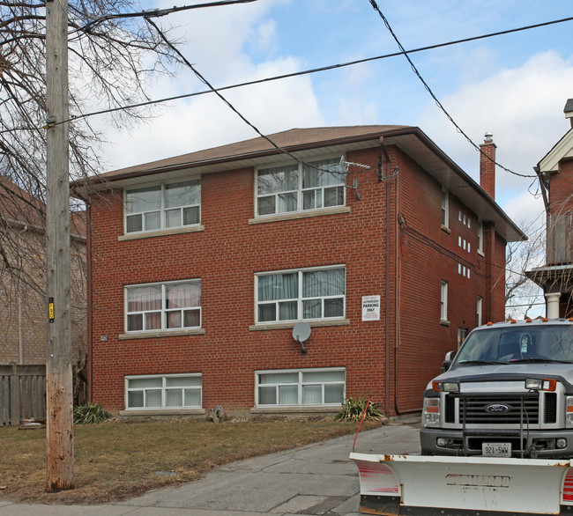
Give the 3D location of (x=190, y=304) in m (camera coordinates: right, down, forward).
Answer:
(-2.60, 1.26, 19.98)

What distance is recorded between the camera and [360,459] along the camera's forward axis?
23.1ft

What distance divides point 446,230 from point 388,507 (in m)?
14.6

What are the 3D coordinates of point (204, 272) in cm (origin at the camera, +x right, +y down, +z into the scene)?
(-218, 39, 1966)

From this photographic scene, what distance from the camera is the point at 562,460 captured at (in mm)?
6621

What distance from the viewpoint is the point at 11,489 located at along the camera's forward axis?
9.51 metres

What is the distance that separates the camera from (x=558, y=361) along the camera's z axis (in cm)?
859

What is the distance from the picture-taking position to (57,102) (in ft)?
31.4

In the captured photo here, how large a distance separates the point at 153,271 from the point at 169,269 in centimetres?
53

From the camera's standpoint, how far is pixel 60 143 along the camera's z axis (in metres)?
9.61

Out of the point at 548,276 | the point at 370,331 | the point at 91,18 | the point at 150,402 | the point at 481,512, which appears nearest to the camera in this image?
the point at 481,512

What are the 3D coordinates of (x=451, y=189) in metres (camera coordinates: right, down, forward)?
(4.81, -1.99, 21.44)

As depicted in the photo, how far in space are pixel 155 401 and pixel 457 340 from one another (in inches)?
351

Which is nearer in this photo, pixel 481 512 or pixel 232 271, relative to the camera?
pixel 481 512

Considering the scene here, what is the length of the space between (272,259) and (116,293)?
202 inches

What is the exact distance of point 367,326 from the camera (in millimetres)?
17359

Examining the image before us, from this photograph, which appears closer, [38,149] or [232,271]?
[38,149]

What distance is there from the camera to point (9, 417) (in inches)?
786

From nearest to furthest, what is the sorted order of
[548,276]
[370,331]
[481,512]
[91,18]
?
[481,512] → [548,276] → [91,18] → [370,331]

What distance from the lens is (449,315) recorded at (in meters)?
21.2

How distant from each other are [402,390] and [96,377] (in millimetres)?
8958

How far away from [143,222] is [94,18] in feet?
30.7

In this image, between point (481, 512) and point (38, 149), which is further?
point (38, 149)
